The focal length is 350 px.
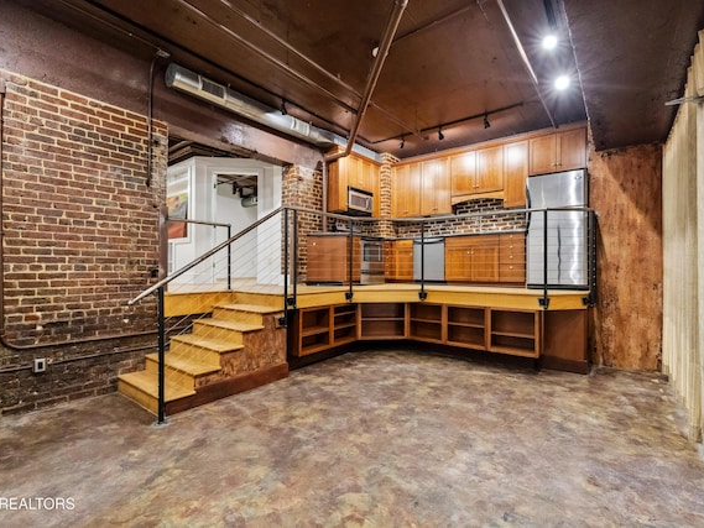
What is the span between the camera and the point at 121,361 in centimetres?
354

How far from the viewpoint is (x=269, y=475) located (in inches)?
79.7

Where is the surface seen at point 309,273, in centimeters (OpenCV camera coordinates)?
(-59, 14, 502)

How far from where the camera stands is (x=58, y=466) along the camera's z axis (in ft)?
7.07

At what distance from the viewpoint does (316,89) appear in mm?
4370

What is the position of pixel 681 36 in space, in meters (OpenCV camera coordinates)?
(2.02, -1.39, 2.13)

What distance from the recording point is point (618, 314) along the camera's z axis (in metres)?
4.19

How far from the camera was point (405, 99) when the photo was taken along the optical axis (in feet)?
15.6

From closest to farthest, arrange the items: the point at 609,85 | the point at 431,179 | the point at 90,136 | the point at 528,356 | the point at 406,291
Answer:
the point at 609,85 → the point at 90,136 → the point at 528,356 → the point at 406,291 → the point at 431,179

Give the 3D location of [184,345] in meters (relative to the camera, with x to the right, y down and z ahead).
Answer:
(-1.71, 0.84, 3.68)

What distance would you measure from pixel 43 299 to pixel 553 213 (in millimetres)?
5677

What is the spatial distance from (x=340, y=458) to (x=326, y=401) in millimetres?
972

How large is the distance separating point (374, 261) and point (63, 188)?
438 centimetres

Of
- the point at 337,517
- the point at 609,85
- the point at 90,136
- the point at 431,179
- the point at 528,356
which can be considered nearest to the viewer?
the point at 337,517

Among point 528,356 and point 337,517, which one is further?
point 528,356

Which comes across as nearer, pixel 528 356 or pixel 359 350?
pixel 528 356

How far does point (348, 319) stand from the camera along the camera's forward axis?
5.08m

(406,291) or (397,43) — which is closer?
(397,43)

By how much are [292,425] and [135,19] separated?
381cm

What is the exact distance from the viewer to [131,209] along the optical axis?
12.0ft

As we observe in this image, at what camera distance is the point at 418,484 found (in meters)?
1.92

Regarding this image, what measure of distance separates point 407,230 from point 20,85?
561 cm

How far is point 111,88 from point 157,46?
2.04 feet
